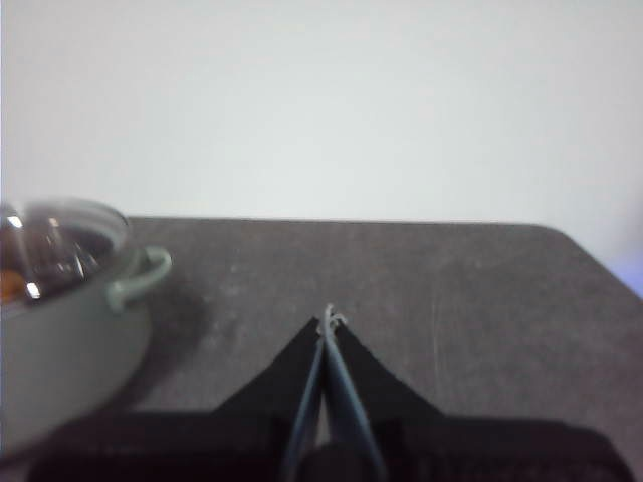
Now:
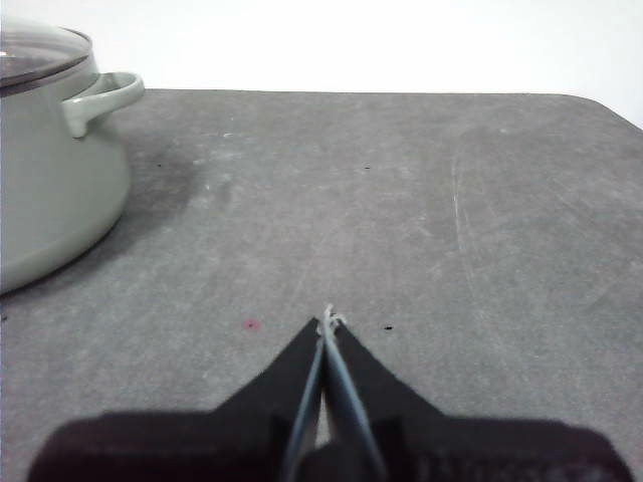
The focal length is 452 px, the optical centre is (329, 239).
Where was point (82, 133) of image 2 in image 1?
[121, 311]
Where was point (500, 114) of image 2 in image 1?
[476, 247]
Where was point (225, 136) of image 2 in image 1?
[232, 270]
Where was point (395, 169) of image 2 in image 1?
[382, 306]
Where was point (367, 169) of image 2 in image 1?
[357, 307]
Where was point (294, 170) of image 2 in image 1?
[293, 307]
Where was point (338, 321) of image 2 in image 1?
on the gripper
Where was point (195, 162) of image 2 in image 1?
[205, 299]
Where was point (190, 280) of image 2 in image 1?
hidden
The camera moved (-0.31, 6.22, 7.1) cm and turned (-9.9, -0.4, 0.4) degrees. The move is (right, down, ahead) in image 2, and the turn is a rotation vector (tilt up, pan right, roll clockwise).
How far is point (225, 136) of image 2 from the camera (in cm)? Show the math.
Match in image 1: (232, 270)
Lens distortion: small
Without the rotation = (232, 270) rotated by (9.9, 0.4, -0.4) degrees = (235, 192)
Parallax in y = 192 - 136 = 56 px
Pixels from centre = 192 - 239 = -47 px
Depth = (focal length × move down - pixels from centre × move ahead) / parallax = (452 × 6.22 - (-47) × 7.1) / 56 = (2811.44 - (-333.7)) / 56 = 3145.14 / 56 = 56.2 cm
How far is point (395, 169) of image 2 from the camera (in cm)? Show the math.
Match in image 1: (382, 306)
Lens distortion: small
Without the rotation = (382, 306) rotated by (9.9, 0.4, -0.4) degrees = (385, 227)
Parallax in y = 227 - 169 = 58 px
Pixels from centre = 227 - 239 = -12 px
Depth = (focal length × move down - pixels from centre × move ahead) / parallax = (452 × 6.22 - (-12) × 7.1) / 58 = (2811.44 - (-85.2)) / 58 = 2896.64 / 58 = 49.9 cm
